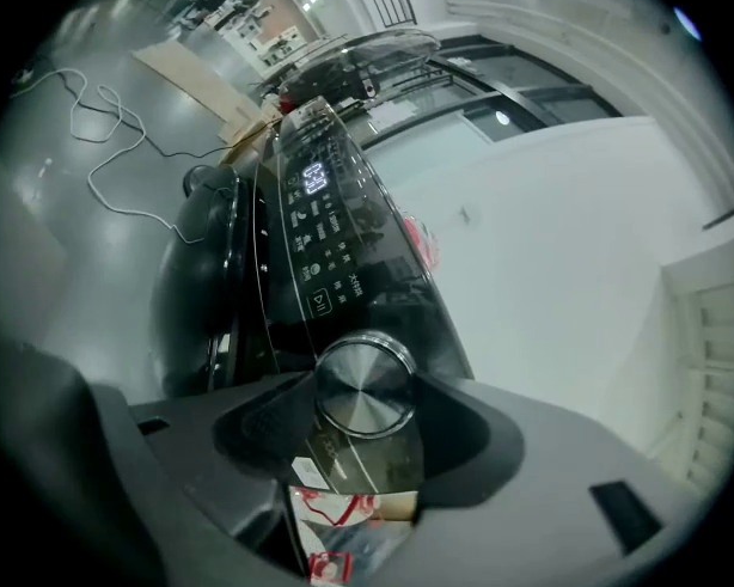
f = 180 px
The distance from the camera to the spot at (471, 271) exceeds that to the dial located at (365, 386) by 67cm.
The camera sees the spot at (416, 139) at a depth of 133cm.
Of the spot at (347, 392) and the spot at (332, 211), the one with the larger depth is the spot at (332, 211).
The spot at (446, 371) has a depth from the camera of 10cm.
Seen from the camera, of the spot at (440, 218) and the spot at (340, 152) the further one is the spot at (440, 218).
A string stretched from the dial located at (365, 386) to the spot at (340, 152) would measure 21cm.
